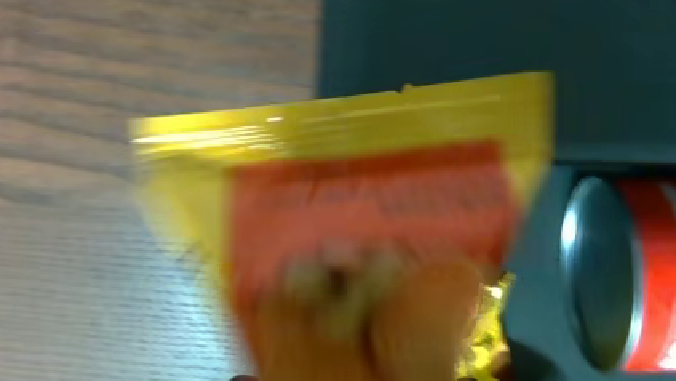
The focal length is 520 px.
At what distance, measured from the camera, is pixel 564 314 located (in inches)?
8.72

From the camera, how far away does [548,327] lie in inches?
8.79

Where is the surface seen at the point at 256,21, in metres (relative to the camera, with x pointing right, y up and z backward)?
(-0.032, 0.065, -0.206)

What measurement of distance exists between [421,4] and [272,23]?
0.189 ft

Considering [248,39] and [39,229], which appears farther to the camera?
[39,229]

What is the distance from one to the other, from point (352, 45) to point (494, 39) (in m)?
0.054

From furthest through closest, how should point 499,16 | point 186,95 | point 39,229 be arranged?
point 39,229 > point 186,95 > point 499,16

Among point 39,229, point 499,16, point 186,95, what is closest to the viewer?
point 499,16

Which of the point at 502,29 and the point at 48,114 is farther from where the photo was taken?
the point at 48,114

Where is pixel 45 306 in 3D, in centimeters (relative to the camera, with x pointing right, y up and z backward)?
(-13.9, -5.5, -24.6)

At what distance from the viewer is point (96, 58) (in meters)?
0.215

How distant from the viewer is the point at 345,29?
0.203 m

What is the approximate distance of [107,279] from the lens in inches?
9.42

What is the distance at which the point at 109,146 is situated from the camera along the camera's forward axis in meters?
0.224

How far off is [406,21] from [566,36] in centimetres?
5.9

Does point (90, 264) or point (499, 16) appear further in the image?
point (90, 264)

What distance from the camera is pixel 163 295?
23.8 centimetres

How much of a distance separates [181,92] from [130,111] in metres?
0.024

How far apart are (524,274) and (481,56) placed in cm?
9.2

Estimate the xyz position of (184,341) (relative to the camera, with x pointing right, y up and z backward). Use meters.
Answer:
(-0.073, -0.071, -0.243)

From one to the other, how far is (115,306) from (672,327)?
223mm

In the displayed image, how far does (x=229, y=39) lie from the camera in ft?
0.686

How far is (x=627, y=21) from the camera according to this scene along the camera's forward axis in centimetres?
18.4
